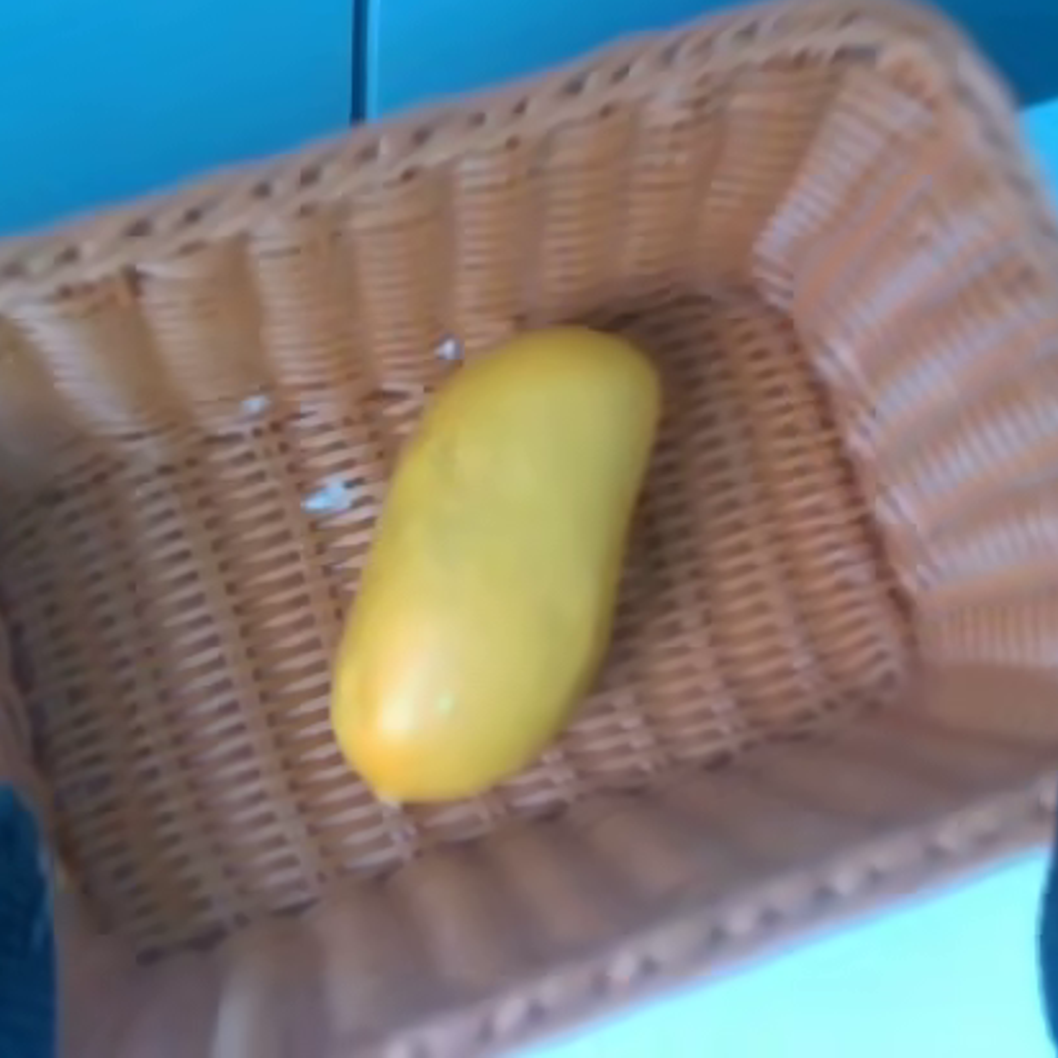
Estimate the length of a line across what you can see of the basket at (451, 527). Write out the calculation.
True span ≈ 18.4 cm
Edges: (331, 142), (601, 1008)
Span in pixels = √((601 − 331)² + (1008 − 142)²) = 907 px
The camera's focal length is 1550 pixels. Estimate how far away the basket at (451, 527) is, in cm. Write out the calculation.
Depth = focal length × true span / span in pixels = 1550 × 18.4 / 907 = 31.4 cm
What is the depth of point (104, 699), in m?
0.38
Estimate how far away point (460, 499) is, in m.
0.36
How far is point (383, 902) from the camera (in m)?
0.36
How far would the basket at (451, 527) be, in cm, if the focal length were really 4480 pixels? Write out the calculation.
Depth = focal length × true span / span in pixels = 4480 × 18.4 / 907 = 90.9 cm
